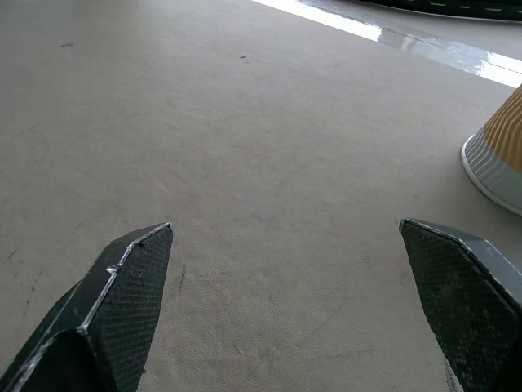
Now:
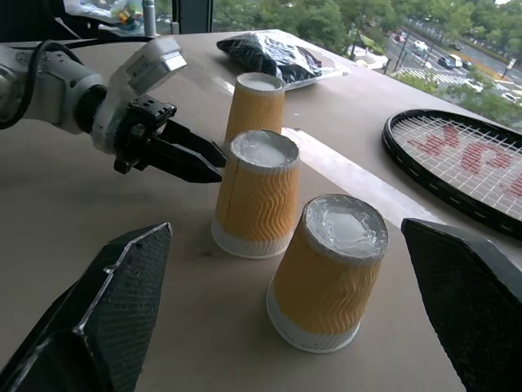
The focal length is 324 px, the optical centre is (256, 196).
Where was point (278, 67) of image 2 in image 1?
out of view
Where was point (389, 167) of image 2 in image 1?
out of view
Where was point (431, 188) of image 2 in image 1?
out of view
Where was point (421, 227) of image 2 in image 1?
on the gripper
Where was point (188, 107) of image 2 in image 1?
out of view
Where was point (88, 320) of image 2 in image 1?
on the gripper
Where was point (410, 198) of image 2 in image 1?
out of view
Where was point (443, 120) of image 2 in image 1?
out of view
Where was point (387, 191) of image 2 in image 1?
out of view
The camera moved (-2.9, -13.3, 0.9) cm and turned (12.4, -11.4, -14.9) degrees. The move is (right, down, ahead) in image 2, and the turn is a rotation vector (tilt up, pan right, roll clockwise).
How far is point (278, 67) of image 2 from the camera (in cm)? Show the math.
In image 1: out of view, so can't triangulate
Depth by eye ≈ 49.0 cm
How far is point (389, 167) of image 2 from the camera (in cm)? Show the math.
In image 1: out of view, so can't triangulate
Depth by eye ≈ 38.2 cm
